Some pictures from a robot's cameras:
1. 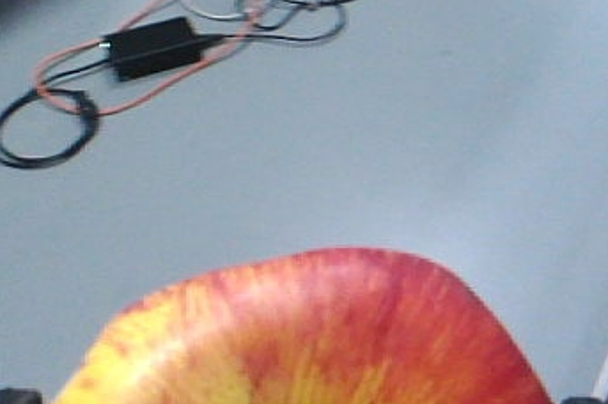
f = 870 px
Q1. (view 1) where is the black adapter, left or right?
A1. left

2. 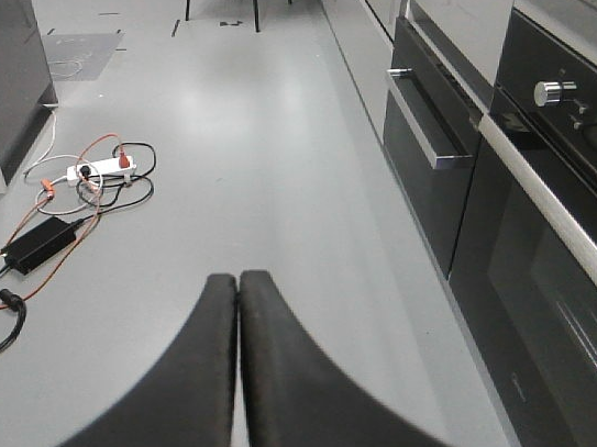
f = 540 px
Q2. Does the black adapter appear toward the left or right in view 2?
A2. left

